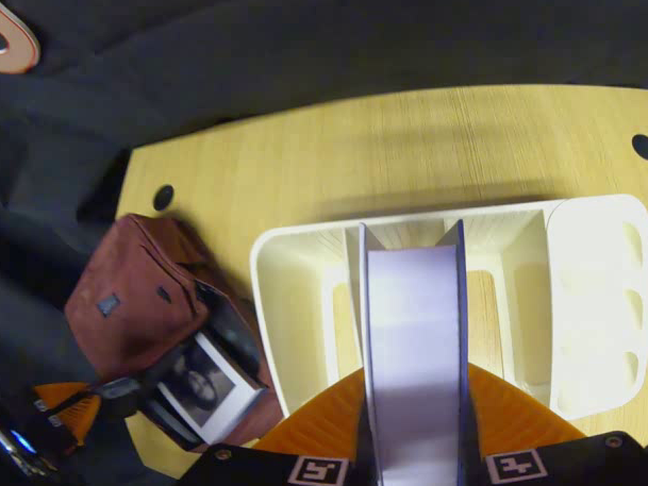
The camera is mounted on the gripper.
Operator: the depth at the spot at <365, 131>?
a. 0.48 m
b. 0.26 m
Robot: a
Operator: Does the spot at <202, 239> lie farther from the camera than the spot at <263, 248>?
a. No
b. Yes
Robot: b
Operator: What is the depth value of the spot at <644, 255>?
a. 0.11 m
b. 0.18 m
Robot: b
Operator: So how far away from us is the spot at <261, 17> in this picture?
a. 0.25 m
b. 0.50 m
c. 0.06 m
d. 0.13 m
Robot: a
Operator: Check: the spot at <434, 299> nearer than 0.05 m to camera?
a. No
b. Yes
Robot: a
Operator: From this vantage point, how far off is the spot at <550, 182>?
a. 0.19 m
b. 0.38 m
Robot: b
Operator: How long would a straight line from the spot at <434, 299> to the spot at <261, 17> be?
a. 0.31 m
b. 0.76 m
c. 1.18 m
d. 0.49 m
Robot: a
